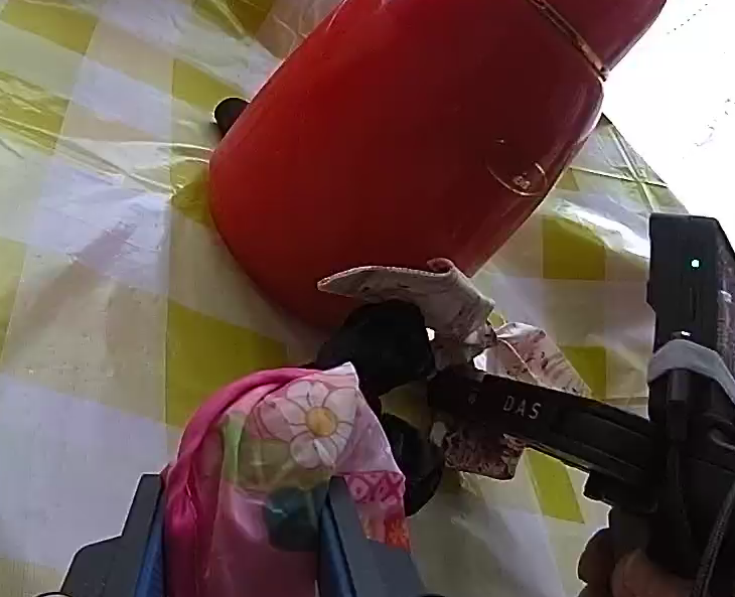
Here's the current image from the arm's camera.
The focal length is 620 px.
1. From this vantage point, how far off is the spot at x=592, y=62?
231 mm
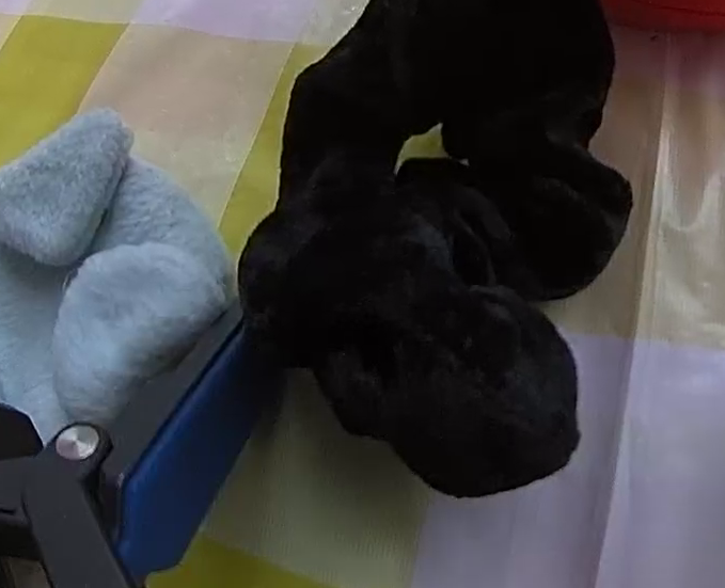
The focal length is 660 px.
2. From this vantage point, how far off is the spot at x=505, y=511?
103 mm
